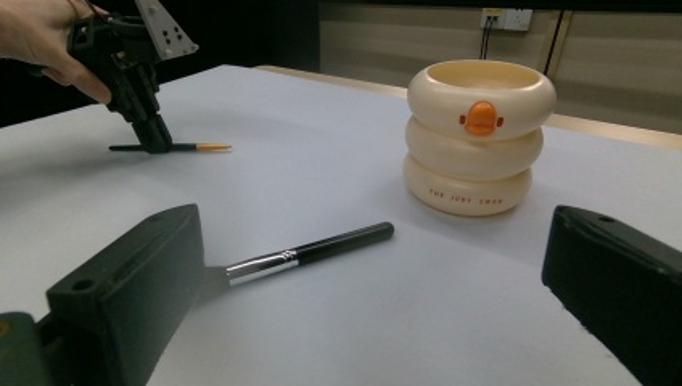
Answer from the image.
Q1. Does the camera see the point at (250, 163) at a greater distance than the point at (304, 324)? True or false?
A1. True.

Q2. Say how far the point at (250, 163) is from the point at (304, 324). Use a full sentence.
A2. The distance of the point at (250, 163) from the point at (304, 324) is about 207 millimetres.

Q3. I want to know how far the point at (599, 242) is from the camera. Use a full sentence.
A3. The camera is separated from the point at (599, 242) by 74 millimetres.

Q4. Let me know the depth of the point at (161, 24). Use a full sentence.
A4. From the viewpoint of this photo, the point at (161, 24) is 318 millimetres away.

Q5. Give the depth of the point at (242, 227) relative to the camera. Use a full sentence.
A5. Seen from the camera, the point at (242, 227) lies at a depth of 274 millimetres.

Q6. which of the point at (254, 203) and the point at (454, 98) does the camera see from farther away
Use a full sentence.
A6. Of the point at (254, 203) and the point at (454, 98), the more remote from the camera is the point at (254, 203).

